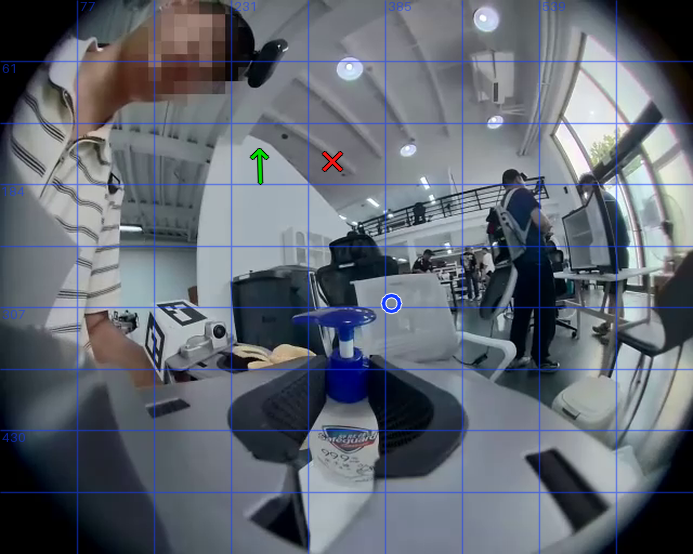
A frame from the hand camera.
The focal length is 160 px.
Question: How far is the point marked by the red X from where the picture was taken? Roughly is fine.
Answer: approx. 5.3m

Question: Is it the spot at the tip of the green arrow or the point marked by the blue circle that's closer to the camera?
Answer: the point marked by the blue circle

